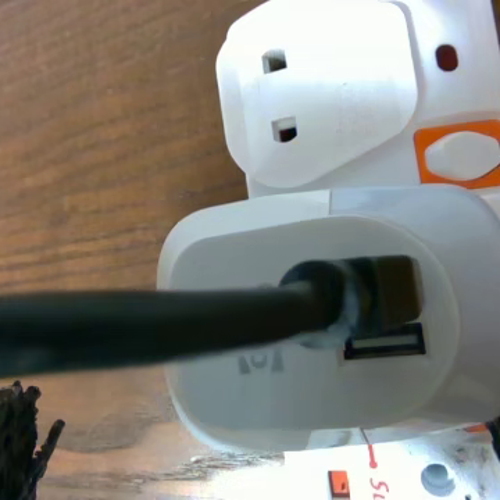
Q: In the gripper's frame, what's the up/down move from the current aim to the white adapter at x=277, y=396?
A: 1.3 cm up.
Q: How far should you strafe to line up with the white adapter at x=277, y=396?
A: 0.7 cm to the right.
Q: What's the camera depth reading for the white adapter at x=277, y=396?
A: Approx. 8.1 cm.
